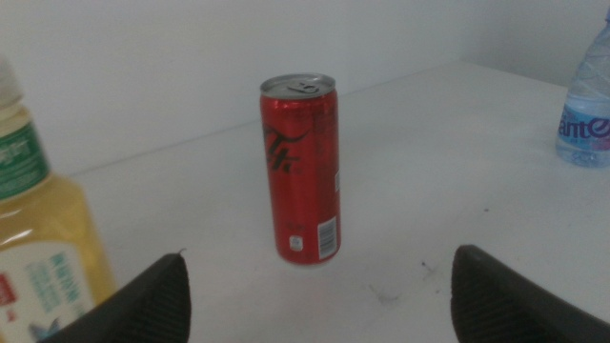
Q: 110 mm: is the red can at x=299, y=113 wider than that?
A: No.
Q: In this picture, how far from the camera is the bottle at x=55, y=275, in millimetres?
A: 213 mm.
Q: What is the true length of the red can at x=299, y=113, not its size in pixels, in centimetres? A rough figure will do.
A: 15 cm.
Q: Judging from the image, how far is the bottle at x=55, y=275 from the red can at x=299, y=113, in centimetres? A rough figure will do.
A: 17 cm.
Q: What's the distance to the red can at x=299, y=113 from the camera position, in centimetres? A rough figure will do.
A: 29 cm.
